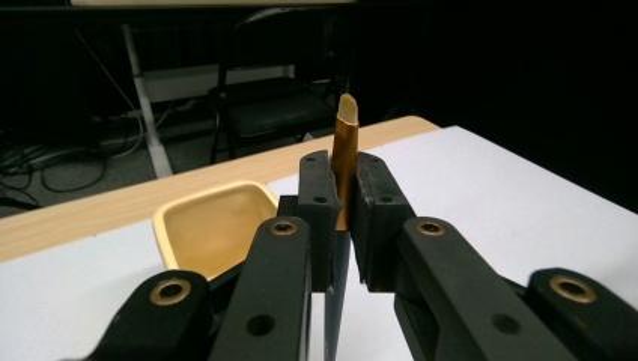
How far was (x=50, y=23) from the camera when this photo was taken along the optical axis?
79.4cm

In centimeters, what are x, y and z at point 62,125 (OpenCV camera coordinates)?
(-123.9, -26.7, 156.3)

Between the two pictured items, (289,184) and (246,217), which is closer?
(246,217)

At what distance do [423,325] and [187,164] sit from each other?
1683 millimetres

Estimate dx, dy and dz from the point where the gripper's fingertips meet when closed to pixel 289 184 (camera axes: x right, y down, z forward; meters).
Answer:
(-0.044, 0.009, 0.330)

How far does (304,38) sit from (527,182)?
0.80 meters

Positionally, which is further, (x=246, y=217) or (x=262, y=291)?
(x=246, y=217)

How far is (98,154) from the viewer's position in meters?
1.60

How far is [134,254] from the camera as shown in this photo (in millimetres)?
327

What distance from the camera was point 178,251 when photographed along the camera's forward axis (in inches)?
9.59

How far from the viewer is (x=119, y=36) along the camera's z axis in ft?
5.20

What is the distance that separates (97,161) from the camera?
1.56 meters

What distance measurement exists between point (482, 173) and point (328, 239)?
0.48m

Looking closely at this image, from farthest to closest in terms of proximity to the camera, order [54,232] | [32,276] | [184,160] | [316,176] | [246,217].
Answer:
1. [184,160]
2. [54,232]
3. [32,276]
4. [246,217]
5. [316,176]

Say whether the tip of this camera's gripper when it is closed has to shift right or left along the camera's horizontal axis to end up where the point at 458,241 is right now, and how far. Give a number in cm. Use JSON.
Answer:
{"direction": "right", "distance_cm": 2.5}

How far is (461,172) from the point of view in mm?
489

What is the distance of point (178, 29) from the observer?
1.58 meters

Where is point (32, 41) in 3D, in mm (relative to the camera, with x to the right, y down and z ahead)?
(-1183, -576, 1339)

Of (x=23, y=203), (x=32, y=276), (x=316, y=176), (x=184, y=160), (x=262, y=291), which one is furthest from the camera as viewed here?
(x=184, y=160)

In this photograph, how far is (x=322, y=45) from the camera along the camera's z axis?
1109 mm

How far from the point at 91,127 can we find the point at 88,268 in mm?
1596

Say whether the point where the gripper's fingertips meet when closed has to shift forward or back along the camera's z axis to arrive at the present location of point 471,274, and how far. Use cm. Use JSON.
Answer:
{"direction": "back", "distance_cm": 4.9}

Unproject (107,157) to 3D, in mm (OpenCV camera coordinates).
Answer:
(-1040, -116, 1595)

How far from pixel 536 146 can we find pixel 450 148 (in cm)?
68.2

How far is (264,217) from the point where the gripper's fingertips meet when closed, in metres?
0.16

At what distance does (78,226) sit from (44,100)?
1529 millimetres

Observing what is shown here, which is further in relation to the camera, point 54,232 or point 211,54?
point 211,54
